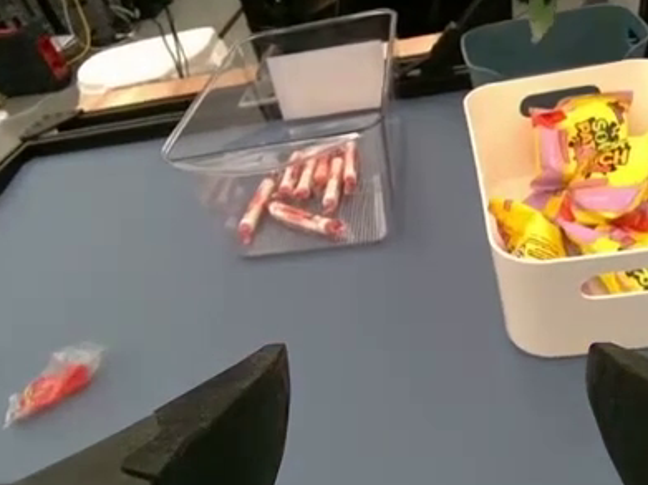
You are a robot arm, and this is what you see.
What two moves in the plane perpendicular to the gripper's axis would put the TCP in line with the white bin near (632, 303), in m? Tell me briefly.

It's 0.109 m right and 0.043 m down.

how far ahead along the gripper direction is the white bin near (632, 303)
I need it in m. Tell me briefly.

Close to 0.147 m.

